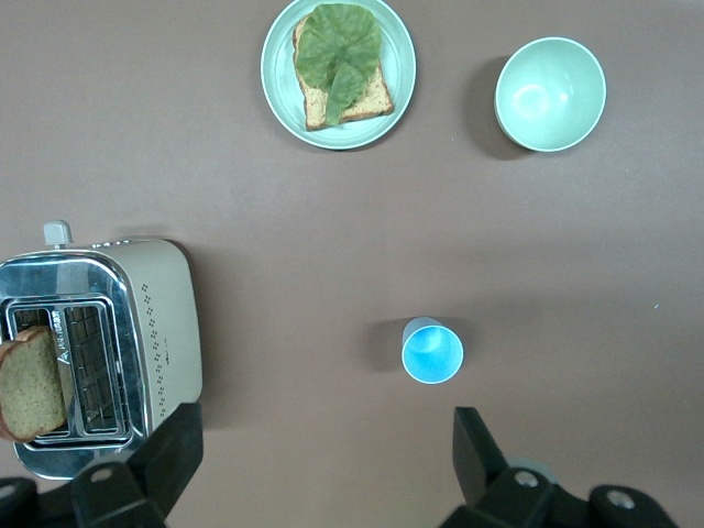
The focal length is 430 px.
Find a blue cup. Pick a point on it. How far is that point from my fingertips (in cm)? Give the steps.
Where the fingertips would meet: pixel (328, 429), depth ≈ 16.4 cm
Blue cup: pixel (431, 351), depth ≈ 60.4 cm
Ahead = object depth - fingertip depth = 60.4 - 16.4 = 44.0 cm
Right of the fingertips ≈ 11.8 cm
Down from the fingertips ≈ 5.5 cm
Distance = √(ahead² + right² + down²) = √(44.0² + 11.8² + 5.5²) = 45.9 cm
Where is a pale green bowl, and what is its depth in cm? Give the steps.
Position in the image: (551, 87)
Edge pixels: (550, 37), (550, 151)
Size in pixels = 151 - 37 = 114 px
True size ≈ 13.5 cm
Depth = focal length · true size / size in pixels = 430 · 13.5 / 114 = 50.9 cm
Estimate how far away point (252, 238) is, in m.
0.600
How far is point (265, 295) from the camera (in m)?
0.612
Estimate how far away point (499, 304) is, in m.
0.613
